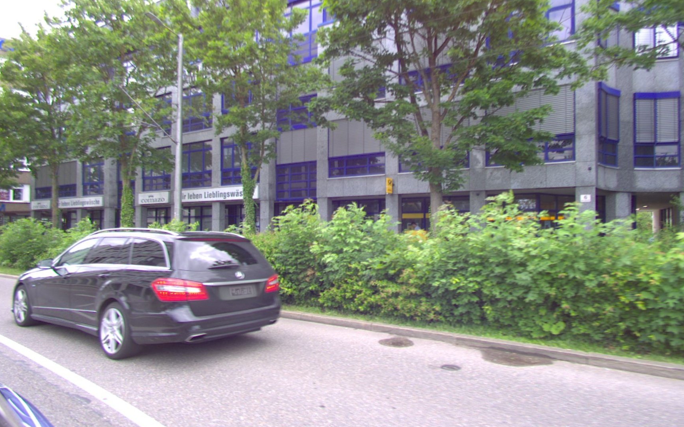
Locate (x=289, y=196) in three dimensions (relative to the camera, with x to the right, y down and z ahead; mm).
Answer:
(-2839, -889, 21315)

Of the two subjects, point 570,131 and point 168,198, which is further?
point 168,198

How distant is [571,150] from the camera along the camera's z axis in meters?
14.5

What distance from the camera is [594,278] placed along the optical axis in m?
4.76

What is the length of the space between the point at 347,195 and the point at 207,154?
13.3m

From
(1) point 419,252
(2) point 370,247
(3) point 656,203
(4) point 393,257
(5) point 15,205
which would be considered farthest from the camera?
(5) point 15,205

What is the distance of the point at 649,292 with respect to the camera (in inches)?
176

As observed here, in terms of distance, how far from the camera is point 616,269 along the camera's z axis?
183 inches

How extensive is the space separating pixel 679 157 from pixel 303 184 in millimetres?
16368

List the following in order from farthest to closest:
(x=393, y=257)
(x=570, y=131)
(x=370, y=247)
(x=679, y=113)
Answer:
1. (x=679, y=113)
2. (x=570, y=131)
3. (x=370, y=247)
4. (x=393, y=257)

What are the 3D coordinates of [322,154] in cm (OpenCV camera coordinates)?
(-95, -283, 1968)

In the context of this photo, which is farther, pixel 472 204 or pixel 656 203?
pixel 656 203

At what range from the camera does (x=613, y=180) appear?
15.3 metres

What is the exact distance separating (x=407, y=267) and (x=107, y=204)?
28971 millimetres

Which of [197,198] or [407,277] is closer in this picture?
[407,277]

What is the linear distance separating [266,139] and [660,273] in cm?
1339

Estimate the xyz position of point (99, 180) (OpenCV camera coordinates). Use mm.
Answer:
(-18120, -2364, 29881)

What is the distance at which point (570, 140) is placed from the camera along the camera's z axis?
565 inches

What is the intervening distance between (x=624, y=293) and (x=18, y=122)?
1154 inches

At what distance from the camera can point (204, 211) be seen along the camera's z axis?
28.0 meters

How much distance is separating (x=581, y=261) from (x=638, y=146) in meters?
14.5

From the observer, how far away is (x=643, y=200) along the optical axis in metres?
20.4

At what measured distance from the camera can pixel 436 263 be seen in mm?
5833
